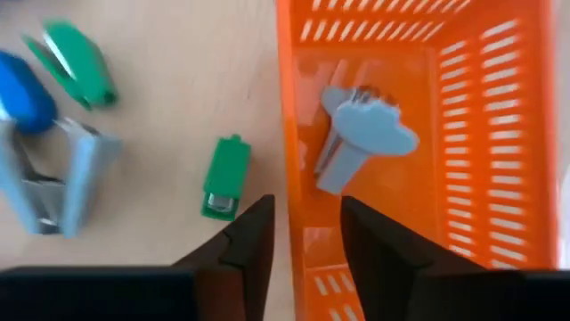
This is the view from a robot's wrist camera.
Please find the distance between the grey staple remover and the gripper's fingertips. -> 4.4 centimetres
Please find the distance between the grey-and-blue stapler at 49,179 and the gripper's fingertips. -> 12.9 centimetres
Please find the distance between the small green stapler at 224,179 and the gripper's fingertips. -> 5.2 centimetres
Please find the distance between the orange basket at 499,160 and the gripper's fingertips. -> 10.6 centimetres
